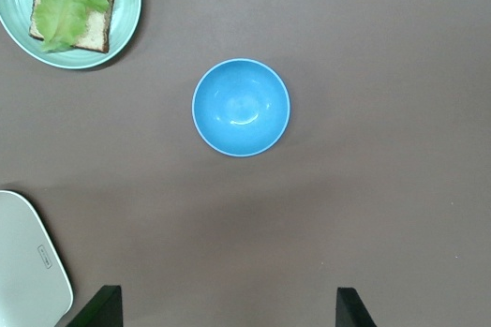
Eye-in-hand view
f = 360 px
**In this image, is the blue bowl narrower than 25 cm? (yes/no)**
Yes

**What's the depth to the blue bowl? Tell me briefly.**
54.3 cm, roughly.

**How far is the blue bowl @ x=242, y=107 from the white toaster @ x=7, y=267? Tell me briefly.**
I'd say 39.0 cm.

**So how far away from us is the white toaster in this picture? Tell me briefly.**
I'd say 48.5 cm.

